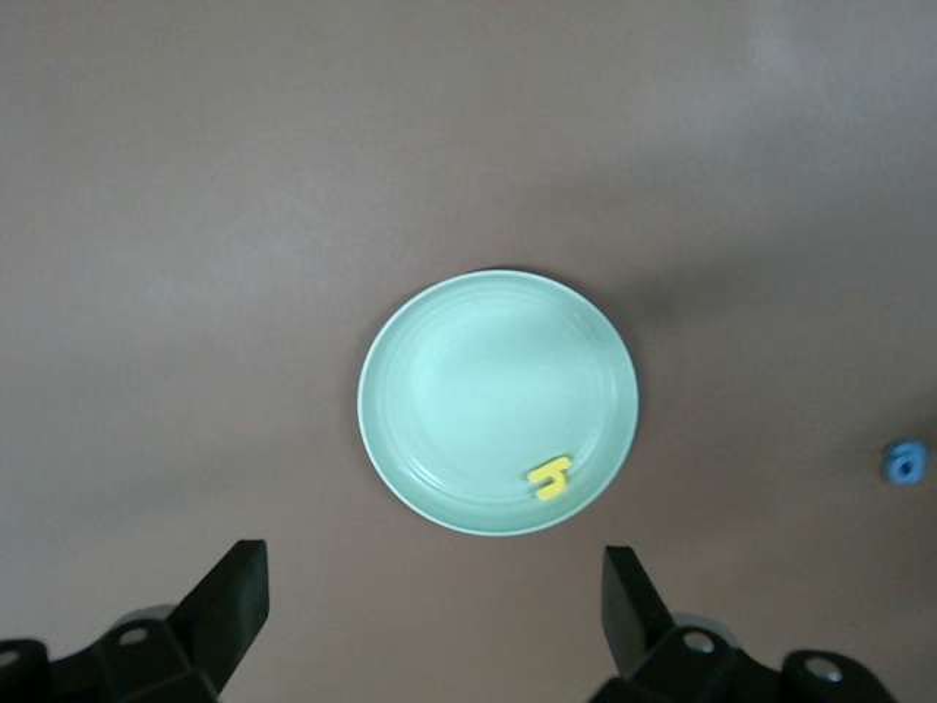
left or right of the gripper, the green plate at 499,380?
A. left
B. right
B
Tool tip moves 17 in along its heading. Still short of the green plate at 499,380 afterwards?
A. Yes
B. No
B
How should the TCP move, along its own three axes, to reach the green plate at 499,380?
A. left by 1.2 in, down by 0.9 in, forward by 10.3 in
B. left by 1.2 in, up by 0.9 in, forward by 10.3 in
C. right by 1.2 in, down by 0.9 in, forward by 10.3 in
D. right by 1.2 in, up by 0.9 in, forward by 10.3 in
D
